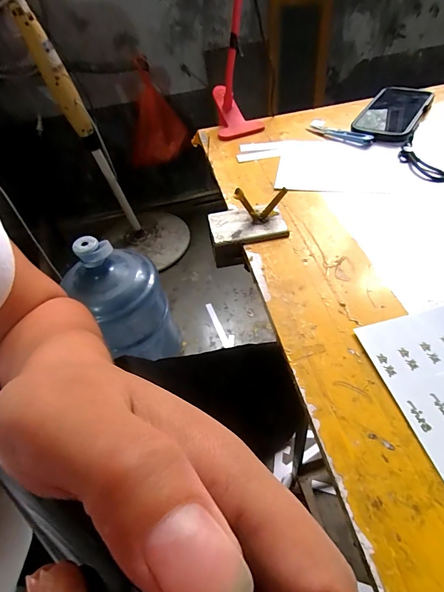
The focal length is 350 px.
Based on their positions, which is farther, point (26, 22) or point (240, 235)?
point (26, 22)

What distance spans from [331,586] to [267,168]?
45.2 centimetres

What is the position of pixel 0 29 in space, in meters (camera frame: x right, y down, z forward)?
(-0.566, -0.686, 0.925)

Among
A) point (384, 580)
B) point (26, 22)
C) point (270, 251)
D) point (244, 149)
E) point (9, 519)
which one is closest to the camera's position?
point (384, 580)

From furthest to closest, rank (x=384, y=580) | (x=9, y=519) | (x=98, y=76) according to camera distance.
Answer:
(x=98, y=76), (x=9, y=519), (x=384, y=580)

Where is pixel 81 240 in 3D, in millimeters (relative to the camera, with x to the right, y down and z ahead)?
(-315, -126, 807)

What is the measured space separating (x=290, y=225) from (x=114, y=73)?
1190 mm

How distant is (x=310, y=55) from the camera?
1.231 metres

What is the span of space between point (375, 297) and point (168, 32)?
4.364 ft

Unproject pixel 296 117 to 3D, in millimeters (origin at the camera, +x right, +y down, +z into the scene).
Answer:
(120, -285, 544)

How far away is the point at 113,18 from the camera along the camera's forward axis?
1.149 m

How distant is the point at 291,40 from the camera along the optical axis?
47.69 inches

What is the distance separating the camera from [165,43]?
1230 mm

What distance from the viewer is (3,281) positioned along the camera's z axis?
25.0 cm

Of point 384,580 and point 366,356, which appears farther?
point 366,356

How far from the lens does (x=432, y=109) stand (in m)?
0.526

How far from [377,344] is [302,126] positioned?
38.8 centimetres

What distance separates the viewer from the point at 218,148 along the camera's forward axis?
1.651 feet

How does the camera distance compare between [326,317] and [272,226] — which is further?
[272,226]

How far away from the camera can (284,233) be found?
1.195ft

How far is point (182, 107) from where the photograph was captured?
1456mm

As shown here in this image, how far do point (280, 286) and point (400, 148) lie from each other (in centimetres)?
29.1

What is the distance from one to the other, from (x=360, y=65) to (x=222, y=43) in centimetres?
57.4
